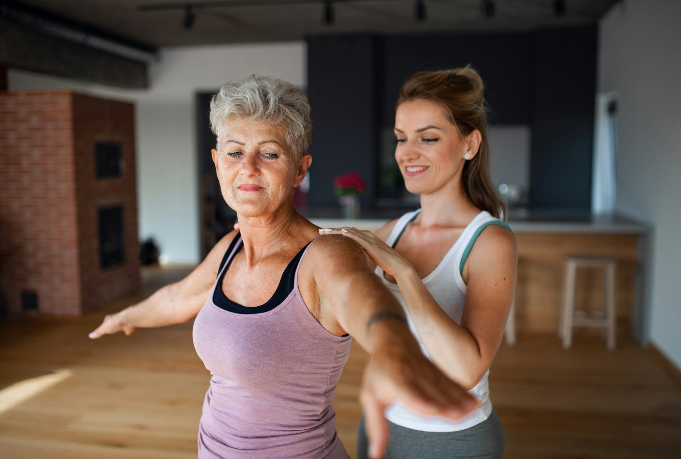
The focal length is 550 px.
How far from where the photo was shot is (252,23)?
6648 mm

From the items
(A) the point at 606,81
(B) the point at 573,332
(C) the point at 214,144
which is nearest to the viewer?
(B) the point at 573,332

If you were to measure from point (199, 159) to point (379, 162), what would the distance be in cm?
276

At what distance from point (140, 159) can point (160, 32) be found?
215cm

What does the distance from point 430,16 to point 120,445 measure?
17.4 ft

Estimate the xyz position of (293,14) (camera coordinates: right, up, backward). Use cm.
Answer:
(-54, 244, -624)

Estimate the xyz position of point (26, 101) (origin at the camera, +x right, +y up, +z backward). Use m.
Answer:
(-3.07, 1.25, -5.37)

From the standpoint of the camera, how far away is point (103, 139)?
5855mm

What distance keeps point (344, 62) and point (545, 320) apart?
4.11 metres

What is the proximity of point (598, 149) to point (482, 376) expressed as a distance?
20.3 feet

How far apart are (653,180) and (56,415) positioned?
4788mm

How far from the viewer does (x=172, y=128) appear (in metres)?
8.30

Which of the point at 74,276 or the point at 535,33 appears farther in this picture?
the point at 535,33

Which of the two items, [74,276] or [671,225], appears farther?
[74,276]

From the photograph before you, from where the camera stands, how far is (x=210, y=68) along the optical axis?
8.12 meters

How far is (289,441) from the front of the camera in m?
1.21

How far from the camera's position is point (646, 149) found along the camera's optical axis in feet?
15.8

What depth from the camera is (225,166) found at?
1.21m

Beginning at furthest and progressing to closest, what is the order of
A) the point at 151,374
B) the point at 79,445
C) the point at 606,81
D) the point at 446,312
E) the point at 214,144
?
1. the point at 214,144
2. the point at 606,81
3. the point at 151,374
4. the point at 79,445
5. the point at 446,312

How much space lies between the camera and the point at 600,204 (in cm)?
673

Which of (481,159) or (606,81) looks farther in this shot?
(606,81)

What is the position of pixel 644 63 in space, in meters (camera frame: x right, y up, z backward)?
(2.69, 1.46, -4.86)

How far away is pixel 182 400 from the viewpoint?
3549 mm
